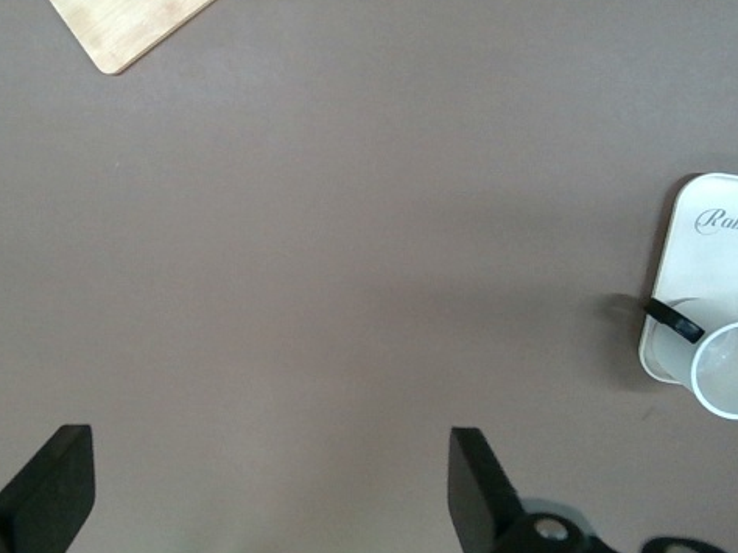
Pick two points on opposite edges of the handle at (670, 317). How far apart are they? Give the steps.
True span ≈ 5.7 cm
Endpoints: (646, 302), (700, 337)
Span in the image = √((700 − 646)² + (337 − 302)²) = 64 px
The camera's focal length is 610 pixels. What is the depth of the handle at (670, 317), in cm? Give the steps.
Distance = focal length × true span ÷ span in the image = 610 × 5.7 ÷ 64 = 54.3 cm
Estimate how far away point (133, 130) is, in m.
0.624
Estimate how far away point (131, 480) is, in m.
0.697
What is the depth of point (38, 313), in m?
0.667
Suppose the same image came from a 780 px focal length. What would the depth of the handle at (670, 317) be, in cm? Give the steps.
Distance = focal length × true span ÷ span in the image = 780 × 5.7 ÷ 64 = 69.5 cm
